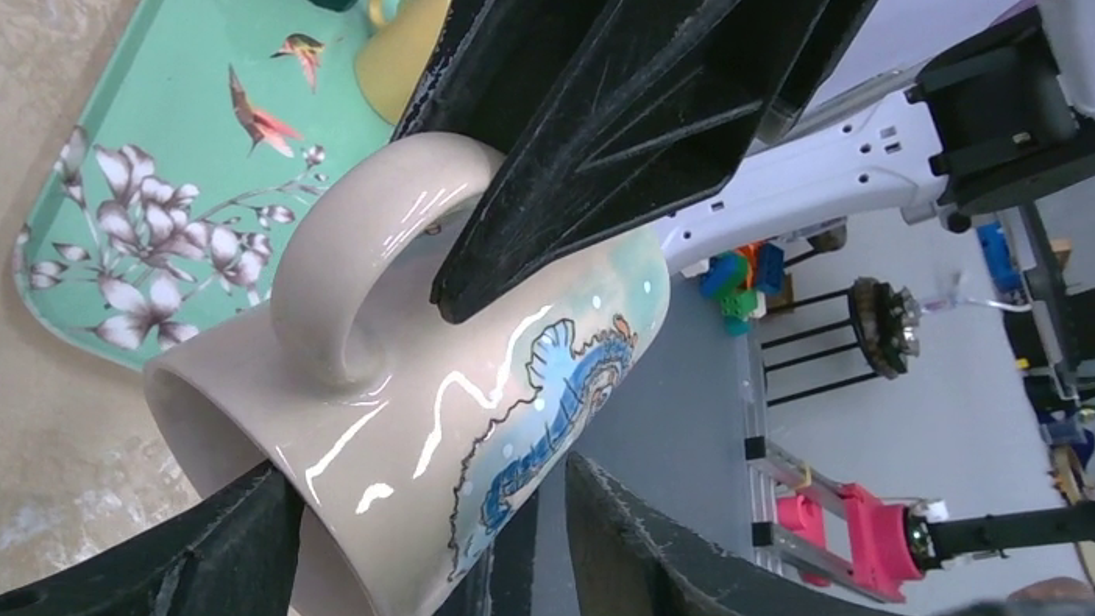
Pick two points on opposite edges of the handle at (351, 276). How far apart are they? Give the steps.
Real span ≈ 4.9 cm
Edge pixels: (300, 366), (436, 132)
Span in pixels = √((436 − 300)² + (366 − 132)²) = 271 px
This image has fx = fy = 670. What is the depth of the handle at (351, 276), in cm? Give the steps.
Distance from the camera = focal length × real span / span in pixels = 670 × 4.9 / 271 = 12.1 cm
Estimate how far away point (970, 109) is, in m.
0.381
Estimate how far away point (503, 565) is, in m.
0.515
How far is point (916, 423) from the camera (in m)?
2.193
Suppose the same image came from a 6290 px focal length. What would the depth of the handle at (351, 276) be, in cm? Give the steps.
Distance from the camera = focal length × real span / span in pixels = 6290 × 4.9 / 271 = 113.7 cm
